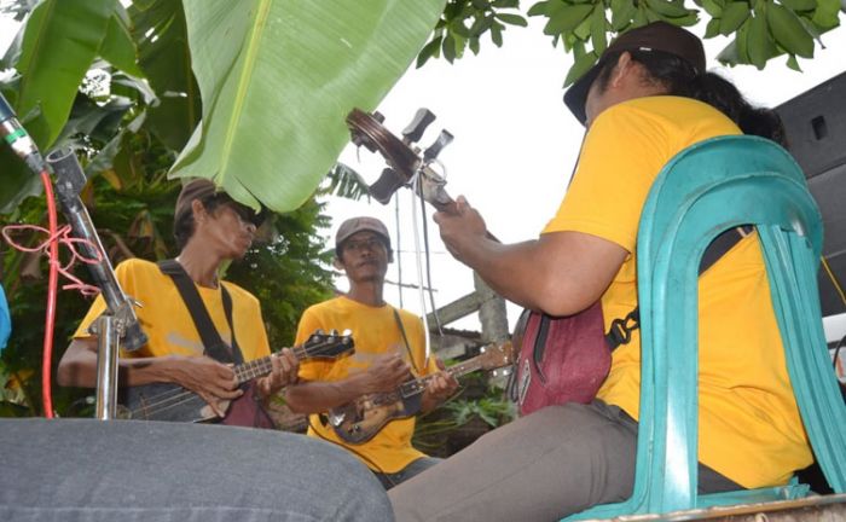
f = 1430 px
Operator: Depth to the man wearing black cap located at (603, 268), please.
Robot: About 7.5 feet
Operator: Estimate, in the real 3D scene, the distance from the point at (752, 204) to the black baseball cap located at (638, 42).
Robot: About 1.9 feet
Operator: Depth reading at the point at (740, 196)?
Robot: About 7.3 feet
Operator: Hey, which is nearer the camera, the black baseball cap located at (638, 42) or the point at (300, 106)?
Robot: The point at (300, 106)
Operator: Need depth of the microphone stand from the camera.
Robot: About 7.7 feet
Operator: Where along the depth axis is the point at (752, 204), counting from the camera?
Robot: About 7.3 feet
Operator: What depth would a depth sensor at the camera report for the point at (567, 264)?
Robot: About 7.5 feet
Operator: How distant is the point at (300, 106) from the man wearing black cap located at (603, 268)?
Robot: About 2.0 feet
